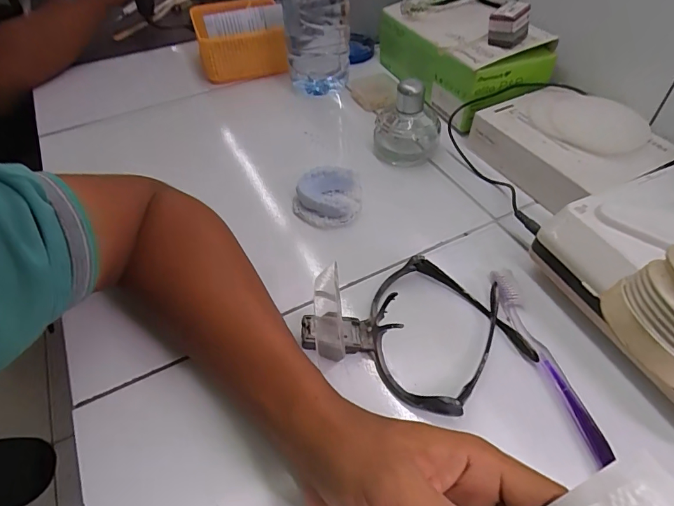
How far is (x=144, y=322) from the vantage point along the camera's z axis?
1.153 feet

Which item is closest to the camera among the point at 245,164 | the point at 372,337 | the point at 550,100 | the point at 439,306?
the point at 372,337

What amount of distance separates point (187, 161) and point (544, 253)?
2.185 feet

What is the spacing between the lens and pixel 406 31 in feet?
1.876

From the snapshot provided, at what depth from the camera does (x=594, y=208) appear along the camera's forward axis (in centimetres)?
34.9

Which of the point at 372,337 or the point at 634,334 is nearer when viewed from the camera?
the point at 634,334

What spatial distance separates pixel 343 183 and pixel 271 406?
0.860 ft

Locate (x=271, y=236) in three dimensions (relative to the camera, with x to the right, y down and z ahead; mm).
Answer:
(-167, -43, 1110)

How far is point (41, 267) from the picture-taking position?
24.8cm

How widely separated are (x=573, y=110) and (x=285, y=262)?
0.830 m

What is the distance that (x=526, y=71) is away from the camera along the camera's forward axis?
50.6 cm

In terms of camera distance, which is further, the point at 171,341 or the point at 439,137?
the point at 439,137

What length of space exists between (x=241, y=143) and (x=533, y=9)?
0.508 m

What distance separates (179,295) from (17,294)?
0.377 ft

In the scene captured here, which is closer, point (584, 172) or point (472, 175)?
point (584, 172)

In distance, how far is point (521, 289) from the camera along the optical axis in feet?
1.222

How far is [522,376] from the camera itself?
32.9cm

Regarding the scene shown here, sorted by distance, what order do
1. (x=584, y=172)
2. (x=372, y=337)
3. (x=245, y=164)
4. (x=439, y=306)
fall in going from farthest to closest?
1. (x=245, y=164)
2. (x=584, y=172)
3. (x=439, y=306)
4. (x=372, y=337)

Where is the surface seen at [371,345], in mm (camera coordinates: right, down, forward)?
(27, 72, 341)

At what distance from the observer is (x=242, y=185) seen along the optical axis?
930 mm

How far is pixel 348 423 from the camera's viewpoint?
24.2 centimetres

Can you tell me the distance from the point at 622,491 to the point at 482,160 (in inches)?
14.59

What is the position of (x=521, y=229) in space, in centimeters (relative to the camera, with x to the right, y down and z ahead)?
(18.7, -2.4, 44.2)
